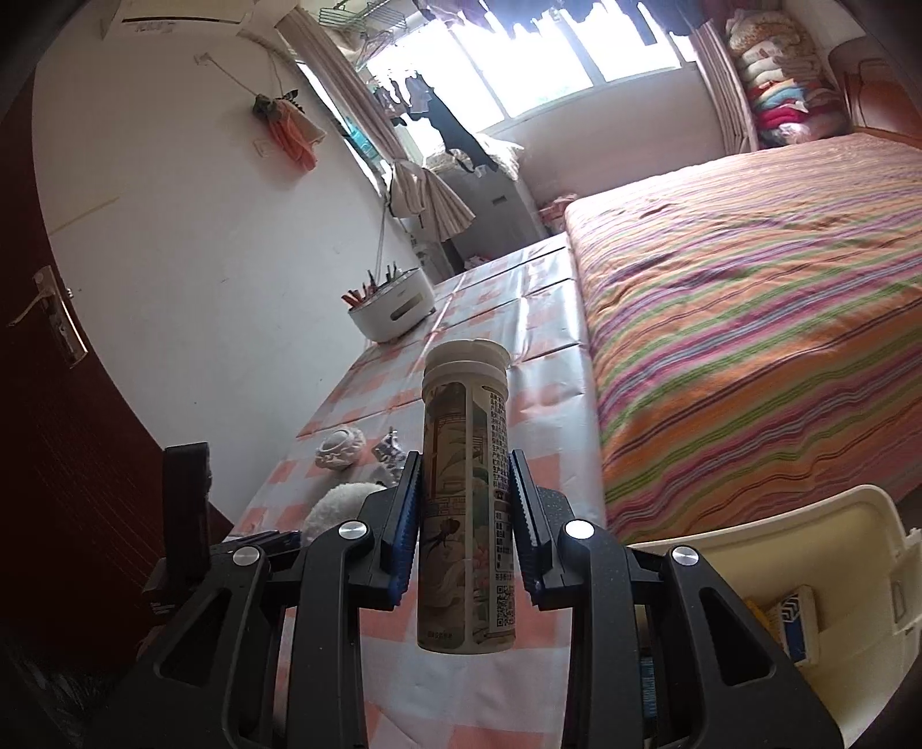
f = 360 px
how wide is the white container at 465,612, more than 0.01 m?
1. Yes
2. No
1

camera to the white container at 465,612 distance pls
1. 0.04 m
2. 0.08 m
2

